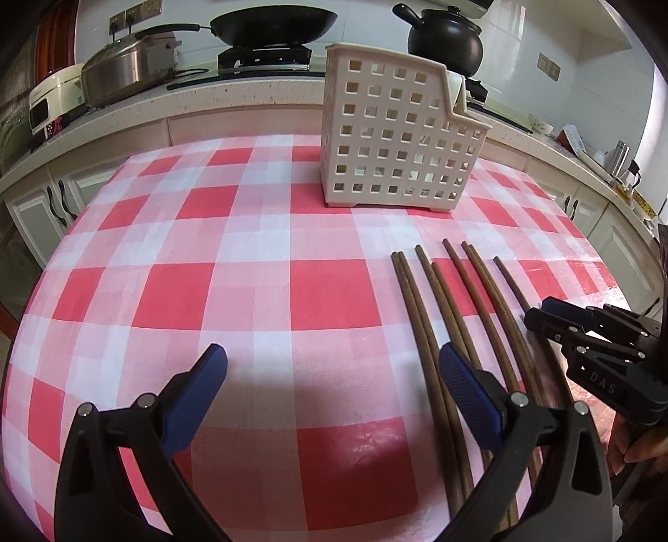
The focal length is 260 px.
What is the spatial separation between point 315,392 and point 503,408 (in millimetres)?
93

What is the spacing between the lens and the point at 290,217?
22.1cm

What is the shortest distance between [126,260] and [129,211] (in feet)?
0.291

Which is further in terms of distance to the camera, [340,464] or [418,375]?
[418,375]

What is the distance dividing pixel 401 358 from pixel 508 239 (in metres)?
0.207

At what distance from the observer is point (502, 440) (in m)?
0.052

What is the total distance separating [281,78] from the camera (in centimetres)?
29.9

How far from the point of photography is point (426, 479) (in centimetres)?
9.6

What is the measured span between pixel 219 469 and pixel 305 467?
4.4 centimetres

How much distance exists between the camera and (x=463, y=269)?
0.635 feet

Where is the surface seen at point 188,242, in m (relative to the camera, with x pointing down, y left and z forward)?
(-0.026, 0.120, 0.189)

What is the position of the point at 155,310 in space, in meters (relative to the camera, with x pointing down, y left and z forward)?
(0.025, 0.121, 0.144)

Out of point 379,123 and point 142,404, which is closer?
point 142,404

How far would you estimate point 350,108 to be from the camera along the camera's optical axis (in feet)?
0.540

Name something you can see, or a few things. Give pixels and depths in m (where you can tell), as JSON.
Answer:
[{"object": "wok", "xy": [272, 25]}, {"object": "black clay pot", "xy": [446, 37]}, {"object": "cream perforated utensil basket", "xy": [397, 138], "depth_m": 0.185}, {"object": "white cooker", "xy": [50, 96]}, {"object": "table", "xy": [250, 292], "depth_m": 0.165}, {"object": "kitchen counter", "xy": [234, 96], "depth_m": 0.291}]

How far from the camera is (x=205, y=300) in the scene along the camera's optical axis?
0.156 m

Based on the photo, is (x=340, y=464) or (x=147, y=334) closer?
(x=340, y=464)

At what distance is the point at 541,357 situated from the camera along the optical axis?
14.6cm
